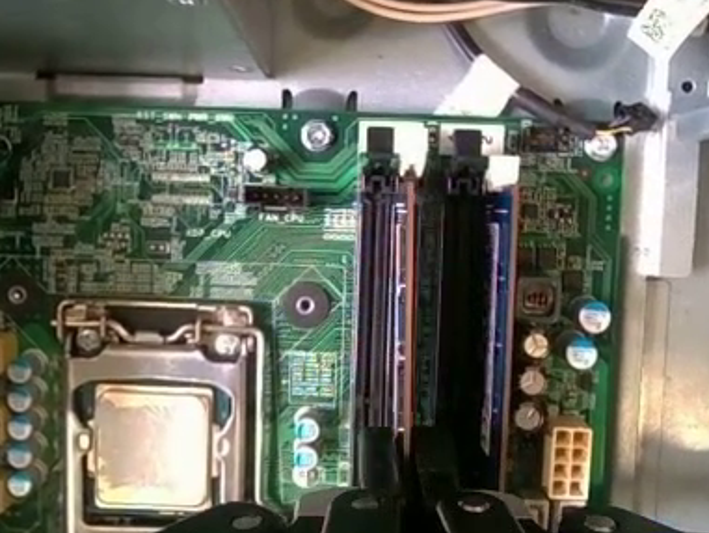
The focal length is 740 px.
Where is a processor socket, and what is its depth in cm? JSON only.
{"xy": [153, 429], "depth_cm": 18.8}
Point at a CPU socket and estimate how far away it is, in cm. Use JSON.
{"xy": [166, 377], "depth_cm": 18.8}
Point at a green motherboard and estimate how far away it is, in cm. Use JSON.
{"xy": [51, 330], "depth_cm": 19.1}
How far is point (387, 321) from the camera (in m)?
0.174
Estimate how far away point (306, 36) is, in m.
0.195
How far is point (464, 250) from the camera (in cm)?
17.5
